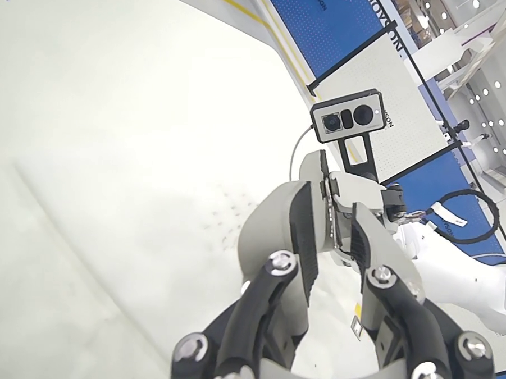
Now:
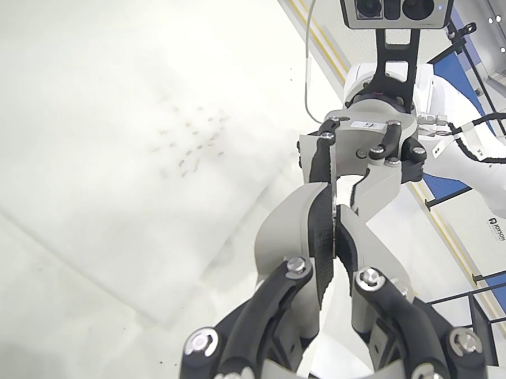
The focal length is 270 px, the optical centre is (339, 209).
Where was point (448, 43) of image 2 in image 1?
[446, 143]
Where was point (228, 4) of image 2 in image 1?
[271, 111]
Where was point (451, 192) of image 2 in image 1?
hidden
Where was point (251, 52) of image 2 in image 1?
[285, 149]
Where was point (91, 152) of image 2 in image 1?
[162, 225]
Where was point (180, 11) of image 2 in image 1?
[237, 117]
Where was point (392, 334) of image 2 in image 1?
on the gripper
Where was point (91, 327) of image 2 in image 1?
[137, 376]
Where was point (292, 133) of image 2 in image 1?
hidden
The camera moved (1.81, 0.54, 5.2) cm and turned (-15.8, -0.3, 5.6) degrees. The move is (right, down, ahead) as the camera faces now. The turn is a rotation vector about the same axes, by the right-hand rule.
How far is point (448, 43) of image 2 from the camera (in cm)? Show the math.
In image 1: (446, 143)
Lens distortion: too large to triangulate
Depth by eye: about 259.3 cm
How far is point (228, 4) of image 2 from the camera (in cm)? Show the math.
In image 1: (271, 111)
Lens distortion: too large to triangulate
Depth by eye: about 39.6 cm
